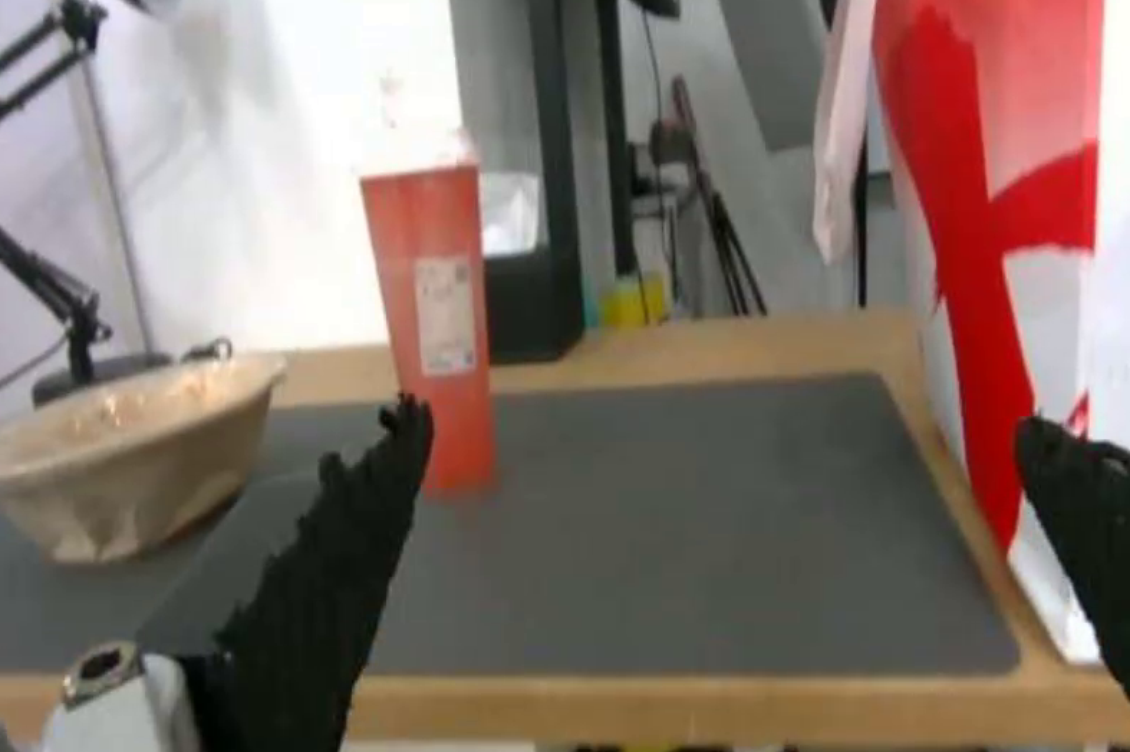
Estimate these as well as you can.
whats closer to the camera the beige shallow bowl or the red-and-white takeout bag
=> the red-and-white takeout bag
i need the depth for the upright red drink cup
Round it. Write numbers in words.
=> nineteen inches
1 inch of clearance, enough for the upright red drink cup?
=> no
